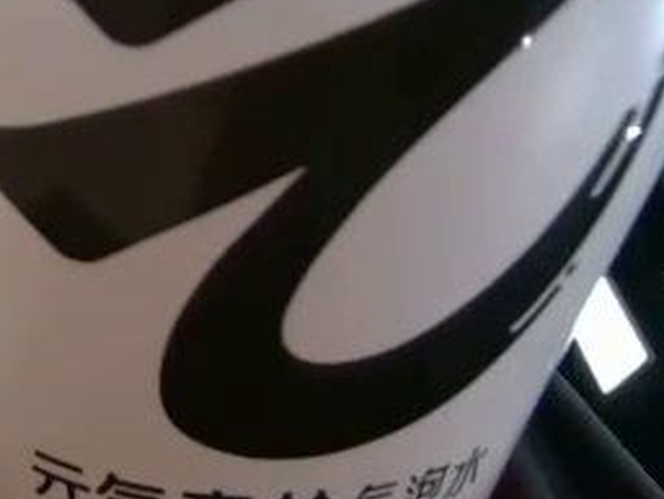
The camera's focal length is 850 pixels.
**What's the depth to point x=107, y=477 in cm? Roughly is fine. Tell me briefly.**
Looks like 7 cm.

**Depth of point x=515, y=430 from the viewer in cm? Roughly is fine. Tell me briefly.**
About 8 cm from the camera.

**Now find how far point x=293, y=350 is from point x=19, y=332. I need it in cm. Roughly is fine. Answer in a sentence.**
My estimate is 2 cm.

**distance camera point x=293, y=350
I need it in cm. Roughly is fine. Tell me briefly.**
6 cm from the camera.

